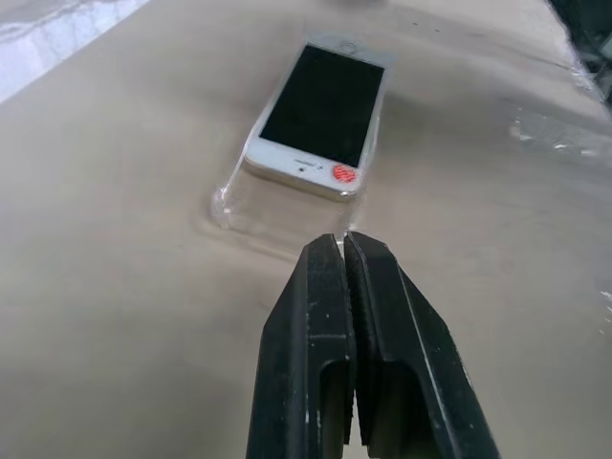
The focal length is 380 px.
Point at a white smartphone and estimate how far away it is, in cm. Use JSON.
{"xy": [311, 141], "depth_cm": 16.8}
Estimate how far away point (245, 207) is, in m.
0.148
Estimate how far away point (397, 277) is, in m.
0.071
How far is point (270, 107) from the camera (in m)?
0.178
